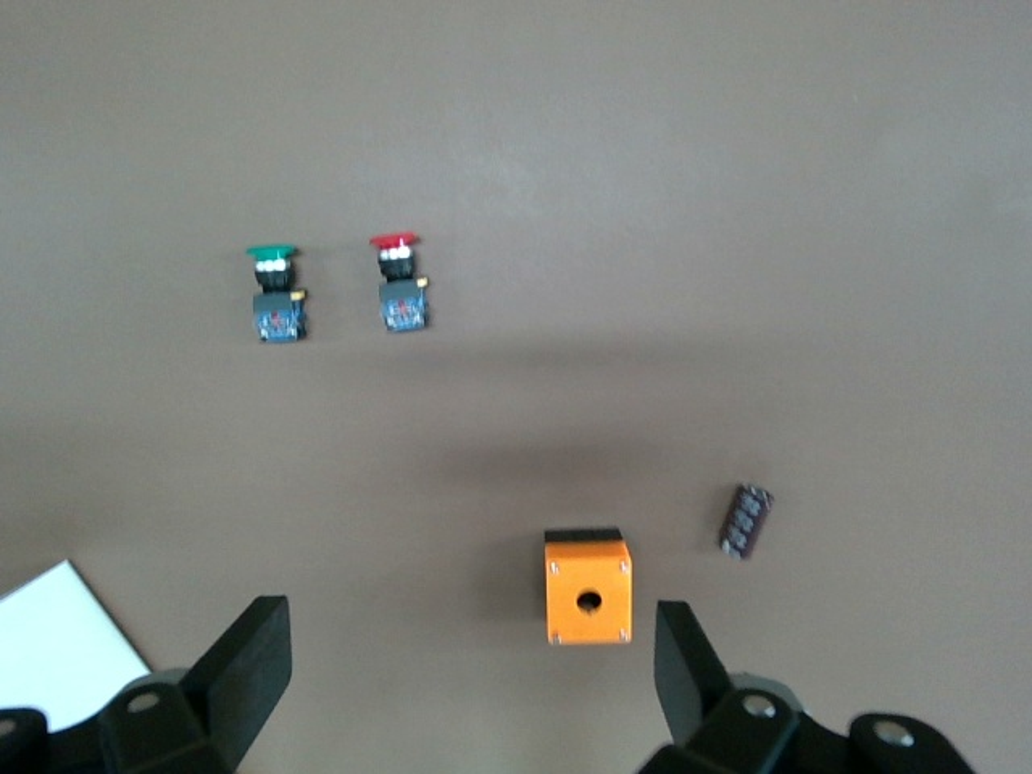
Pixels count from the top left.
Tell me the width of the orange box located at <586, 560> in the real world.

About 7.1 centimeters

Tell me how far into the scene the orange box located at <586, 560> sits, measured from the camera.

About 52.4 centimeters

